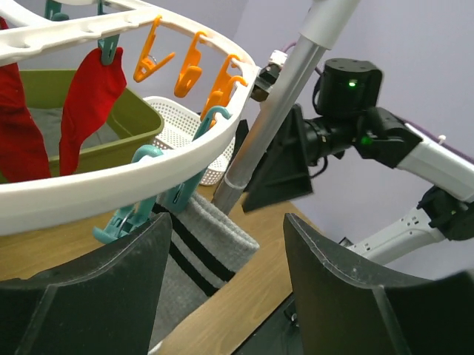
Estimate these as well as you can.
Query: For an observer opposite the camera and looking at it, does the red sock at pixel 98,84 appear to the left of the grey sock at pixel 201,266?
Result: No
Query: A person stands in front of the camera, facing it. Which of their hands, left or right, is nearer to the red sock at pixel 98,84?
Result: Right
Query: In a nearest-first ordering of the red sock at pixel 98,84 and the grey sock at pixel 201,266 by distance from the camera, would placing the grey sock at pixel 201,266 second be wrong or correct?
Result: Wrong
Query: If you pan a magnifier downward starting at the photo's top edge, which of the red sock at pixel 98,84 or the grey sock at pixel 201,266 does it pass over first?
Result: The red sock
Query: If depth keying removed only the more distant of the red sock at pixel 98,84 and the grey sock at pixel 201,266, would the grey sock at pixel 201,266 stay in the picture?
Result: Yes
